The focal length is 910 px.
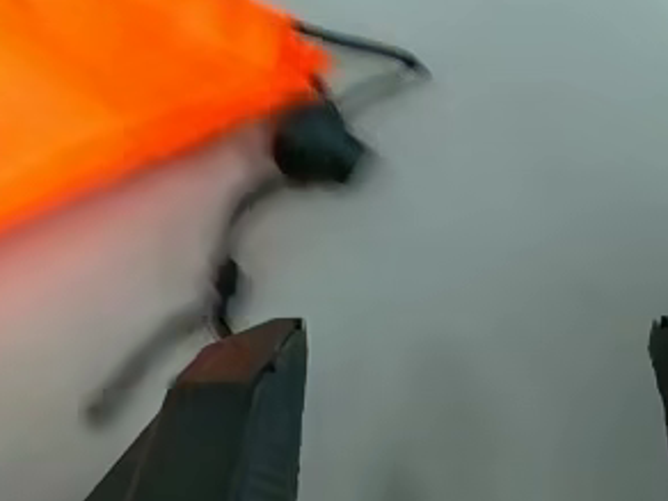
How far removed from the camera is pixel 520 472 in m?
0.12

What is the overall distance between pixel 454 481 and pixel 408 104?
82 millimetres

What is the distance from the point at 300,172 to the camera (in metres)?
0.16

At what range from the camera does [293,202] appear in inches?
6.17

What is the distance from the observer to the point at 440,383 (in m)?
0.13

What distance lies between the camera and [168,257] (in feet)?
0.49

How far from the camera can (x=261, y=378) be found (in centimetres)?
7.9

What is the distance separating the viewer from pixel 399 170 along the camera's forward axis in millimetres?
163

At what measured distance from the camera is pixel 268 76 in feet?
0.56

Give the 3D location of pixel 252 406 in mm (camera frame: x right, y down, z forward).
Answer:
(-6, 13, 73)

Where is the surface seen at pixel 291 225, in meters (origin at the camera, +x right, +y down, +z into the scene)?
(-0.007, -0.004, 0.153)

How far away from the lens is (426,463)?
11.9 cm

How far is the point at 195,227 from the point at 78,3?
59mm

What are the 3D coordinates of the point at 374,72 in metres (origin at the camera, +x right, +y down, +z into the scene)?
(0.008, -0.035, 0.179)
